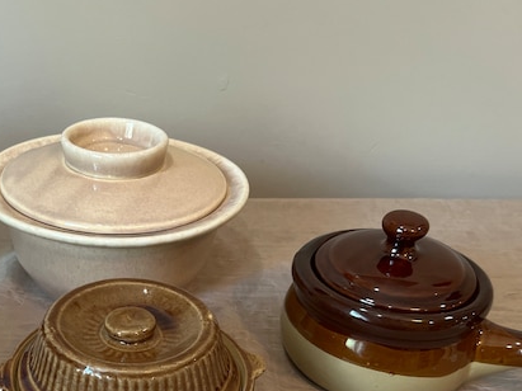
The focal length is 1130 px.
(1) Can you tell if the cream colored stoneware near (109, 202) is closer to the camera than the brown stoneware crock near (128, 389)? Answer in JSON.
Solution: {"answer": false}
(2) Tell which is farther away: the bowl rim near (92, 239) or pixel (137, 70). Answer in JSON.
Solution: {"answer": "pixel (137, 70)"}
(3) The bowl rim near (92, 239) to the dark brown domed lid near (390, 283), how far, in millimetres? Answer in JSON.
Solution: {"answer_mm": 201}
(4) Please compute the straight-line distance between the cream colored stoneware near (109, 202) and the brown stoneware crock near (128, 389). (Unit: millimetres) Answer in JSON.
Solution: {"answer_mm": 189}
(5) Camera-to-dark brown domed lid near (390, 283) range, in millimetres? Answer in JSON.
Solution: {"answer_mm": 729}
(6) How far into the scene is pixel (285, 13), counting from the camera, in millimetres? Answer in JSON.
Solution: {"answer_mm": 971}
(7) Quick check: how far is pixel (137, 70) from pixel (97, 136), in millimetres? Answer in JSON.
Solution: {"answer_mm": 178}
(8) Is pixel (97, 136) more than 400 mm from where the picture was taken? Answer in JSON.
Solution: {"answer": true}
